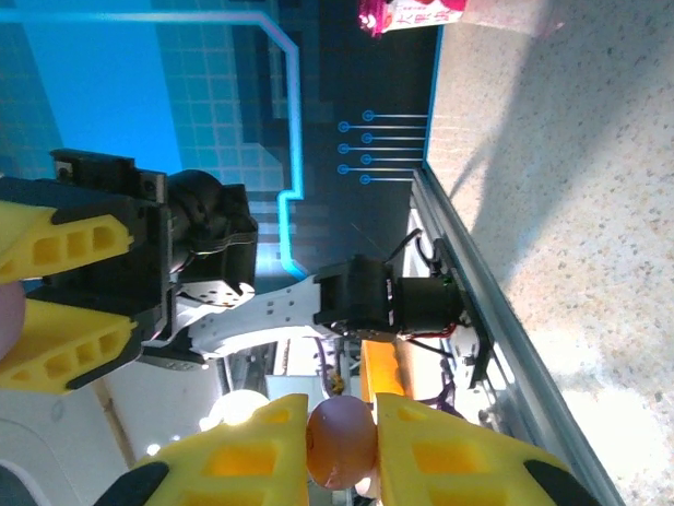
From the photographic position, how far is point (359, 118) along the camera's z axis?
0.693 meters

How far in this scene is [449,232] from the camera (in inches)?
20.56

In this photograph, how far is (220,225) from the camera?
28.8 centimetres

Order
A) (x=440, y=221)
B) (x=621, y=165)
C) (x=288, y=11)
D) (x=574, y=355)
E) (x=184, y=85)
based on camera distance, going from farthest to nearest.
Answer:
(x=184, y=85), (x=288, y=11), (x=440, y=221), (x=574, y=355), (x=621, y=165)

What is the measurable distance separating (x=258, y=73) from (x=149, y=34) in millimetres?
165

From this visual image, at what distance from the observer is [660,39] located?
0.633 ft

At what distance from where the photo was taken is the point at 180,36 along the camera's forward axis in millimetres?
628

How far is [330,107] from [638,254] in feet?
1.823

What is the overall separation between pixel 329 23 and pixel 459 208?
0.347 meters

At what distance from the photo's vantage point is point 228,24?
0.621 m

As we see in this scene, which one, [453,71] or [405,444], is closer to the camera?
[405,444]

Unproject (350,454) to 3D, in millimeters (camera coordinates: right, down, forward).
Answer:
(2, 38, 79)

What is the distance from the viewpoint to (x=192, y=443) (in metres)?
0.069

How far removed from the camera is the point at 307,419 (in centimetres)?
7.8

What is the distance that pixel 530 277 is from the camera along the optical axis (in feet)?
1.032

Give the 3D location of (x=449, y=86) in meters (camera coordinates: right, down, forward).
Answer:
(0.140, -0.206, 0.530)

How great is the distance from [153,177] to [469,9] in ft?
1.314

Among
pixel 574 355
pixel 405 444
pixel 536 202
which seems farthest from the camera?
pixel 536 202

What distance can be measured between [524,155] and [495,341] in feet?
0.529

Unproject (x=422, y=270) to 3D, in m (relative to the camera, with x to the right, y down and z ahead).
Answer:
(0.128, 0.026, 0.644)

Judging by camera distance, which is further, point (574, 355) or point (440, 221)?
point (440, 221)

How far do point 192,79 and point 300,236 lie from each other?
319mm

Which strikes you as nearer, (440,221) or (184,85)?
(440,221)
